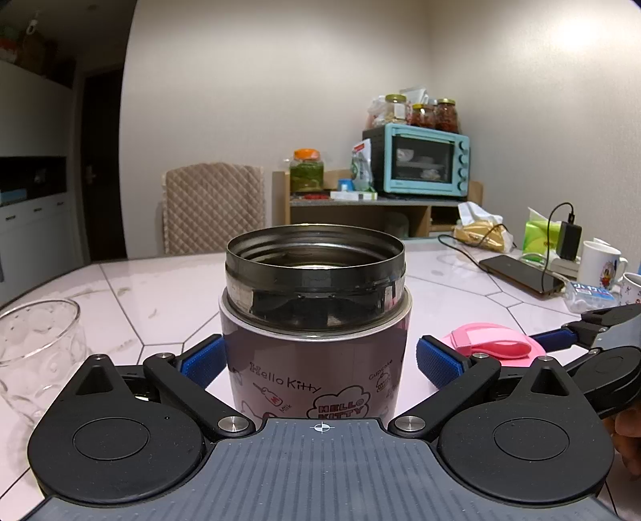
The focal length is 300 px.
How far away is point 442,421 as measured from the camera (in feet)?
0.207

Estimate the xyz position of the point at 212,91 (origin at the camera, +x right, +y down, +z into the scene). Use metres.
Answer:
(-0.491, -0.775, 1.120)

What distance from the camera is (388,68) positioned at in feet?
4.213

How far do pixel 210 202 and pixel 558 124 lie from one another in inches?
53.85

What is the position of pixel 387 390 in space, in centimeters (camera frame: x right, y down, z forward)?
(2.7, 5.1, 11.3)

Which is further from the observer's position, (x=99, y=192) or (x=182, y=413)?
(x=99, y=192)

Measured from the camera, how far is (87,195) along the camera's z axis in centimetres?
224.1

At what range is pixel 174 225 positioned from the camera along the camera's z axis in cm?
108.5

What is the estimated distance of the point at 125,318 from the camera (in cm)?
30.4

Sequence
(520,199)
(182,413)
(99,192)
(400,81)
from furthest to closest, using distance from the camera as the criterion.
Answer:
1. (99,192)
2. (400,81)
3. (520,199)
4. (182,413)

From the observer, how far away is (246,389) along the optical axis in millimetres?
109

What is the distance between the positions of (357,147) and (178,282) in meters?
1.018

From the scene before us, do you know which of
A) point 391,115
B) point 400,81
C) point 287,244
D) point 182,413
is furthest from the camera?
point 400,81

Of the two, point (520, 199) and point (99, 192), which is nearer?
point (520, 199)

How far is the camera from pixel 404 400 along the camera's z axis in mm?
203

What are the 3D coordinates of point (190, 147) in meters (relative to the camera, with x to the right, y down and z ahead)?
(-0.583, -0.518, 1.169)

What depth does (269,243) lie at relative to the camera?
0.129m

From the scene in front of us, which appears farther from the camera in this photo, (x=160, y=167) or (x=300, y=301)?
(x=160, y=167)

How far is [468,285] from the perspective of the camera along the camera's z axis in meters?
0.425

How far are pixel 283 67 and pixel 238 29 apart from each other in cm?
31.4

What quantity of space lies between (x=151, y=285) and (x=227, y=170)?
0.835 m

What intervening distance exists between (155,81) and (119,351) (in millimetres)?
1335

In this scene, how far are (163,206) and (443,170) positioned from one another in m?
1.197
